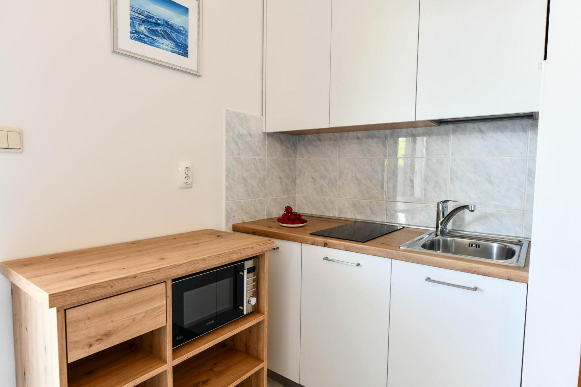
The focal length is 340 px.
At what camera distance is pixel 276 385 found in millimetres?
1974

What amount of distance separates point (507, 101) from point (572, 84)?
0.53 meters

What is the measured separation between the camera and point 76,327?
3.19 ft

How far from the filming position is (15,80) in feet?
4.03

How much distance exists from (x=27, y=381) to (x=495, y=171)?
7.19 feet

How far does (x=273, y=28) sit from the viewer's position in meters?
2.18

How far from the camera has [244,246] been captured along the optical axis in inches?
58.2

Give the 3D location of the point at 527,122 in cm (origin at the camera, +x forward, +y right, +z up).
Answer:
(167, 116, 35)

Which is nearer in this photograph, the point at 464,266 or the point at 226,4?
the point at 464,266

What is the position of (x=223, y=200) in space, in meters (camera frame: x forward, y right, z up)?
(2.03, -0.40, -0.04)

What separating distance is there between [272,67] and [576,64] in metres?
1.62

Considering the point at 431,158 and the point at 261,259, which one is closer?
the point at 261,259

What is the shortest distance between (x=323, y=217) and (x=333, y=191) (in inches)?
8.0

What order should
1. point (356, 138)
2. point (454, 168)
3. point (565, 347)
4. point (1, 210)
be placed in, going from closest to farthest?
point (565, 347), point (1, 210), point (454, 168), point (356, 138)

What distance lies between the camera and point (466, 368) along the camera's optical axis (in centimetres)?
136

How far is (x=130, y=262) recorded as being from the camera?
1226 millimetres

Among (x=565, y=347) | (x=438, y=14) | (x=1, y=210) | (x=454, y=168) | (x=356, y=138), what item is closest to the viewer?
(x=565, y=347)

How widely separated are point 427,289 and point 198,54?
5.28 ft

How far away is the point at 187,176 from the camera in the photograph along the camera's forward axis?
1.81 m

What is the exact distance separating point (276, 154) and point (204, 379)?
143 cm

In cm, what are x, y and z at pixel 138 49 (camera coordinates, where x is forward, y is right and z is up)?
(157, -69, 66)

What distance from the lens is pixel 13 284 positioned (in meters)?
1.23

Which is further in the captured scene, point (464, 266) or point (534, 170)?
point (534, 170)
